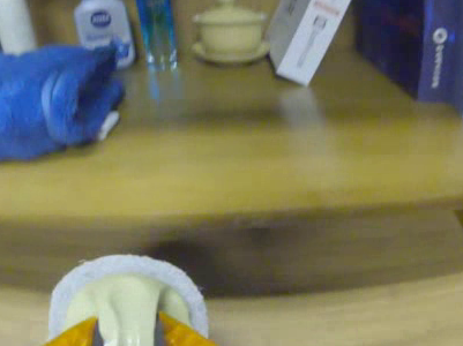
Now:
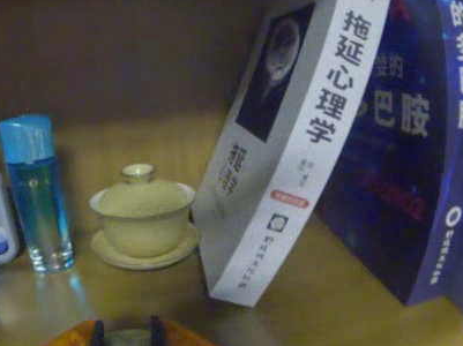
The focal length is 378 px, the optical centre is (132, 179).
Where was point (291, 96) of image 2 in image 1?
out of view
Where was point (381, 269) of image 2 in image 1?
[399, 79]
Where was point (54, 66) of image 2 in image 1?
out of view
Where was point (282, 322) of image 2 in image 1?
[324, 94]
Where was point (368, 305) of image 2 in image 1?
[386, 96]
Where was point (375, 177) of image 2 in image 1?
[390, 15]
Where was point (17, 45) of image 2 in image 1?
out of view
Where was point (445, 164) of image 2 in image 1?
out of view
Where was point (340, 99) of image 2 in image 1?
out of view
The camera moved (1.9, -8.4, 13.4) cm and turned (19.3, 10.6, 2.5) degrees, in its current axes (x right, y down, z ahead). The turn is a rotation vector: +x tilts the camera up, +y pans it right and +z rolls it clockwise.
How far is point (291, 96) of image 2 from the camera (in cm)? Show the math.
Match in image 1: out of view, so can't triangulate
Depth ≈ 19.6 cm
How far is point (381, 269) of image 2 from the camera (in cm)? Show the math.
Match in image 1: (399, 79)
Lens distortion: too large to triangulate
Depth ≈ 21.5 cm
